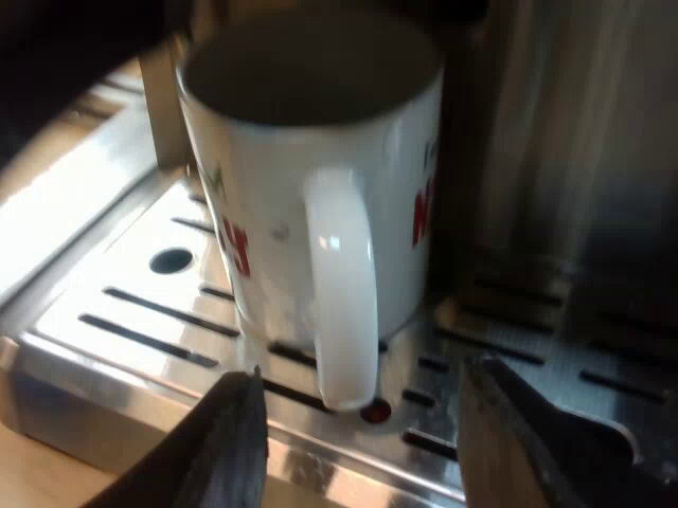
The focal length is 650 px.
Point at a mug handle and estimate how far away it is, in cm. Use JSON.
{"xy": [340, 237], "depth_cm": 15.9}
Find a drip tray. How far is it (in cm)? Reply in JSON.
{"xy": [138, 339], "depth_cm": 24.4}
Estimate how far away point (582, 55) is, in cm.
20.5
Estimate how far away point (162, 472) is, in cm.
8.3
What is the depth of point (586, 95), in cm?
21.3
